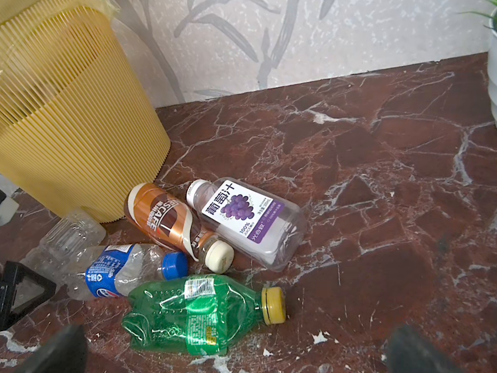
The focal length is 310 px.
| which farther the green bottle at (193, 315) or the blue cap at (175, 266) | blue cap |
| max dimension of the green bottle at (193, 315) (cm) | 15.6 |
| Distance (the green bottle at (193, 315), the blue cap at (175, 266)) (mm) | 65 |
